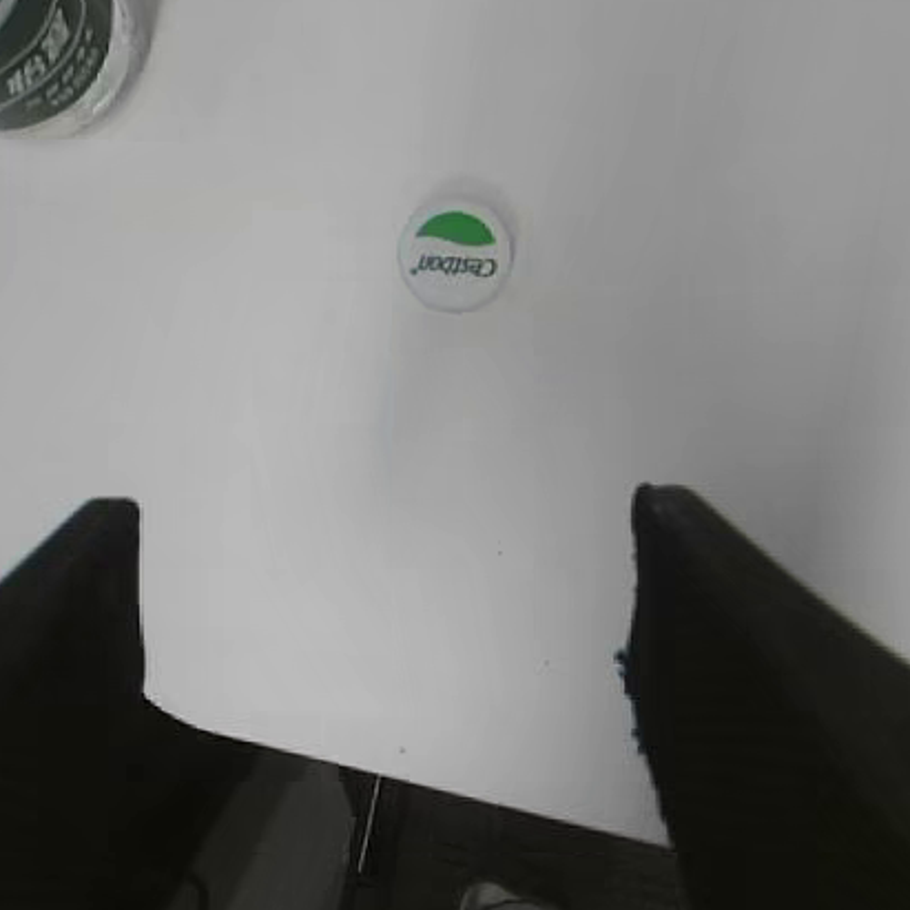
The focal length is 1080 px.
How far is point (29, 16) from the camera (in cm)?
24.7
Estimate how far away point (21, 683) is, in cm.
8.6
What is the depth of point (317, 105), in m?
0.313
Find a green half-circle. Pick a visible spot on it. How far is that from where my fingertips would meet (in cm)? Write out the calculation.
Where the fingertips would meet: pixel (386, 577), depth ≈ 12.1 cm
Green half-circle: pixel (457, 226), depth ≈ 29.6 cm
Ahead = object depth − fingertip depth = 29.6 − 12.1 = 17.5 cm
Right of the fingertips ≈ 1.7 cm
Down from the fingertips ≈ -5.9 cm
Straight-line distance = √(ahead² + right² + down²) = √(17.5² + 1.7² + (-5.9)²) = 18.5 cm
